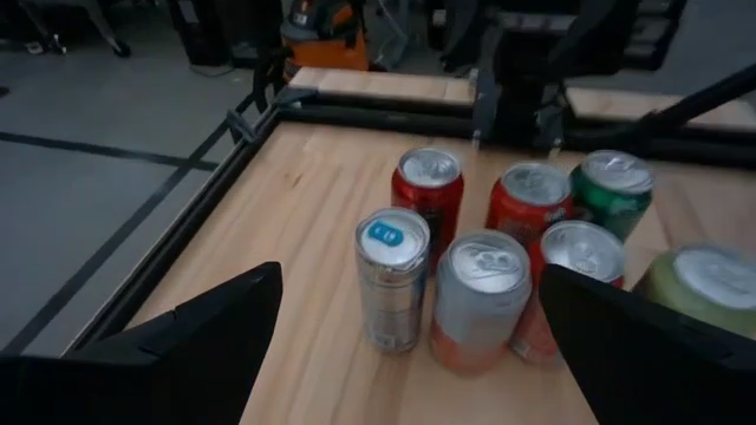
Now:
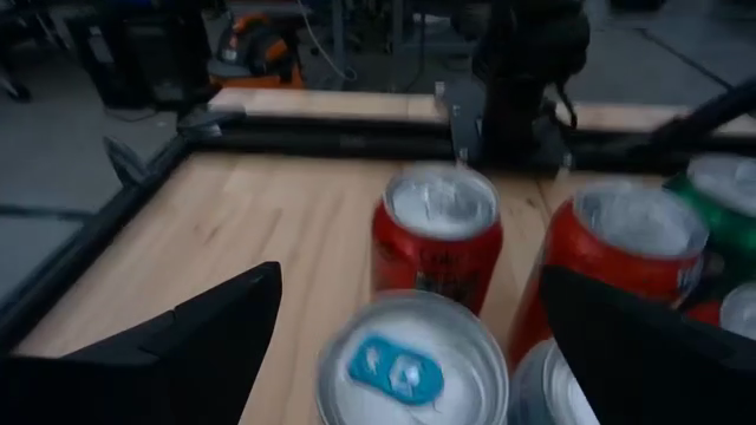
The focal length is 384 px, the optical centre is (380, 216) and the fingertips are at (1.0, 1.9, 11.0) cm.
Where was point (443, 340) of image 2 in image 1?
[407, 226]
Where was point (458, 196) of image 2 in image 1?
[440, 166]
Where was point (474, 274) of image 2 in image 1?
[442, 208]
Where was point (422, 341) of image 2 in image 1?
[399, 226]
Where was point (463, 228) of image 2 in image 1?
[438, 181]
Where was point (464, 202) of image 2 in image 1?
[441, 167]
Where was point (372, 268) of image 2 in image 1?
[391, 203]
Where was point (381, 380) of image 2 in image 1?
[380, 237]
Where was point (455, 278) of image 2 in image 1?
[432, 209]
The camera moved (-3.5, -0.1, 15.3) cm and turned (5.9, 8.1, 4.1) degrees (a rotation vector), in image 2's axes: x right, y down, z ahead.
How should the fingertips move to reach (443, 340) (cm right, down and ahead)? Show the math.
Match in image 1: (407, 226)
Lens distortion: small
Without the rotation = (407, 226) rotated by (-5.9, -8.1, -4.1) degrees = (355, 266)
Parallax in x = 355 - 443 = -88 px
Pixels from centre = 355 - 380 = -25 px
Depth = (focal length × move right - pixels from centre × move ahead) / parallax = (384 × (-3.5) - (-25) × 15.3) / (-88) = (-1344 - (-382.5)) / (-88) = -961.5 / (-88) = 10.9 cm
Right of the camera = (x - centre x) × depth / focal length = (443 - 380) × 10.9 / 384 = 1.8 cm
Down from the camera = (y - centre y) × depth / focal length = (340 - 216) × 10.9 / 384 = 3.5 cm
Offset = (right, down, depth) - fingertips = (1.8, 3.5, 10.9) - (1.0, 1.9, 11.0) = (0.8, 1.6, -0.1) cm
Between the fingers? maybe
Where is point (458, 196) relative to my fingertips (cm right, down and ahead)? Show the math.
Match in image 1: (440, 166)
Lens distortion: small
Without the rotation = (440, 166) rotated by (-5.9, -8.1, -4.1) degrees = (383, 204)
Parallax in x = 383 - 458 = -75 px
Pixels from centre = 383 - 380 = 3 px
Depth = (focal length × move right - pixels from centre × move ahead) / parallax = (384 × (-3.5) - 3 × 15.3) / (-75) = (-1344 - 45.9) / (-75) = -1389.9 / (-75) = 18.5 cm
Right of the camera = (x - centre x) × depth / focal length = (458 - 380) × 18.5 / 384 = 3.8 cm
Down from the camera = (y - centre y) × depth / focal length = (196 - 216) × 18.5 / 384 = -1.0 cm
Offset = (right, down, depth) - fingertips = (3.8, -1.0, 18.5) - (1.0, 1.9, 11.0) = (2.8, -2.9, 7.5) cm
Between the fingers? no
